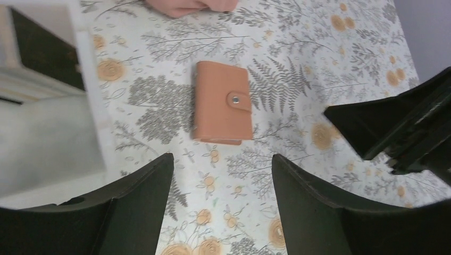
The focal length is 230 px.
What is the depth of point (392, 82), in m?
0.515
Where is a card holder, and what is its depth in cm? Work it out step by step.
Location: (223, 121)
Endpoints: (195, 102), (251, 104)
Size in pixels = √((251 − 195)² + (104 − 102)²) = 56 px
Physical size ≈ 7.7 cm
Depth = focal length × physical size ÷ size in pixels = 230 × 7.7 ÷ 56 = 31.6 cm
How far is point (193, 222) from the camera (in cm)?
27.5
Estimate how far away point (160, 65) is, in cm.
30.4
